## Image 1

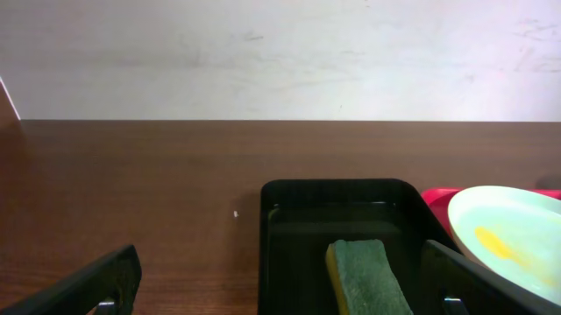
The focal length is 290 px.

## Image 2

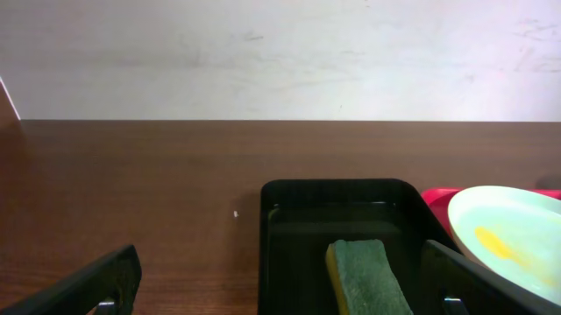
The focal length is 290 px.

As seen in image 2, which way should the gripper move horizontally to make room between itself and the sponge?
left
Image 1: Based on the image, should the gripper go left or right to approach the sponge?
right
